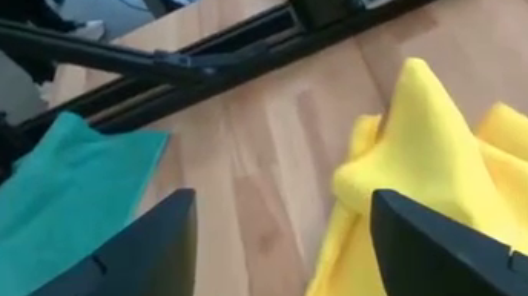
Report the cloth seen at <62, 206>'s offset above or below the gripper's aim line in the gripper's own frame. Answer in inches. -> The up/down move of the end effector in its own frame that lines it up with the cloth seen at <62, 206> is 7.2 in down.
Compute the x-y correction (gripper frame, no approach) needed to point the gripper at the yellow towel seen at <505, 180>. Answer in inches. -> The in-plane displacement from the gripper axis to the yellow towel seen at <505, 180> amounts to 5.6 in right and 3.1 in down.
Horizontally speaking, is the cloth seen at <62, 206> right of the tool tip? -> No
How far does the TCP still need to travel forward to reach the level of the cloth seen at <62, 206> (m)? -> Counting only the direction the gripper points, the cloth seen at <62, 206> is ahead of the jaw tips by 0.322 m.
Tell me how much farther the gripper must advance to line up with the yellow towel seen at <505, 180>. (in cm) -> The forward distance from the fingertips along the gripper's axis to the yellow towel seen at <505, 180> is 16.9 cm.
